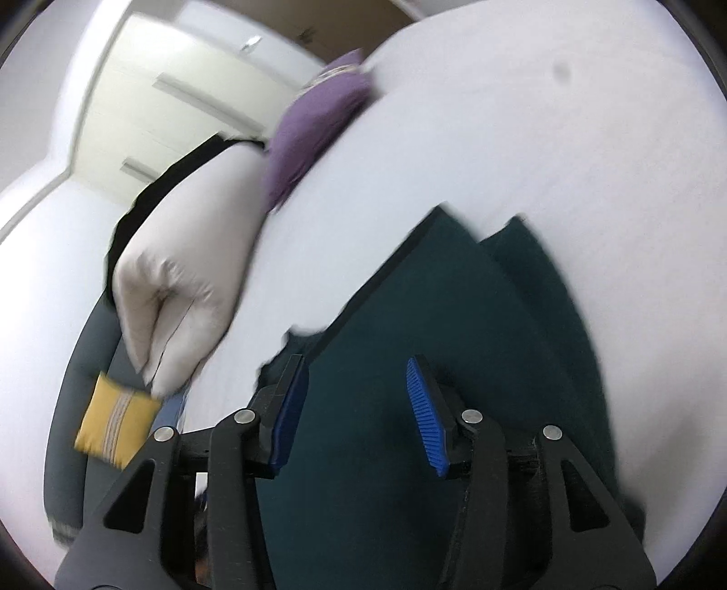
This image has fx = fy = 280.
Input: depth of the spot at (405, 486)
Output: 114mm
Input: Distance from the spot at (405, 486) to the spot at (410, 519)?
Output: 19mm
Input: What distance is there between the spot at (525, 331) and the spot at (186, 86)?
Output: 2534mm
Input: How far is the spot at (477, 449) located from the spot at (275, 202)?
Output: 637mm
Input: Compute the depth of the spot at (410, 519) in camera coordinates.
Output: 102mm
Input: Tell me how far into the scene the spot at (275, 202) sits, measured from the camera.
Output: 602mm
